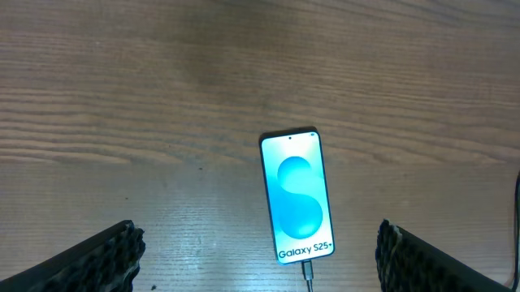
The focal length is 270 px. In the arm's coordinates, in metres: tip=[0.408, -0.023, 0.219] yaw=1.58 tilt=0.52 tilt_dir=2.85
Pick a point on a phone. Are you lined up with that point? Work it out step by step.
Phone: pixel (295, 181)
Spot straight below the gripper: (229, 180)
Error right in the image ~ 0.078 m
Error up in the image ~ 0.000 m
Image right, in the arm's axes = (cos(yaw), sin(yaw)) = (cos(1.58), sin(1.58)) = (-0.009, 1.000)
Image up, in the arm's axes = (-sin(yaw), cos(yaw)) = (-1.000, -0.009)
Move = error right * image right + error up * image up = 0.078 * (-0.009, 1.000) + 0.000 * (-1.000, -0.009) = (-0.001, 0.078) m
New position = tip + move = (0.408, -0.023) + (-0.001, 0.078) = (0.407, 0.055) m
Distance to move = sqrt((-0.001)**2 + 0.078**2) = 0.078 m
Lined up (within 0.02 m)? 0.078 >= 0.02, so no
